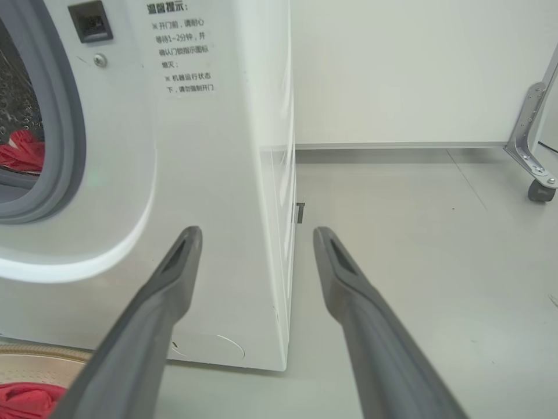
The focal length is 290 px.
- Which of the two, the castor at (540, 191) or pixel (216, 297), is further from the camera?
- the castor at (540, 191)
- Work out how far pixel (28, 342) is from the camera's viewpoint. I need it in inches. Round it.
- approx. 17 inches
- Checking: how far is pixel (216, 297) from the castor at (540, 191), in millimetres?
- approx. 753 millimetres
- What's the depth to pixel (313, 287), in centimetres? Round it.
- approx. 53 centimetres
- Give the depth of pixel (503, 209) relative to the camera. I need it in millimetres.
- approx. 679 millimetres
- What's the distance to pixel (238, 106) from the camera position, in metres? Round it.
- approx. 0.16 metres
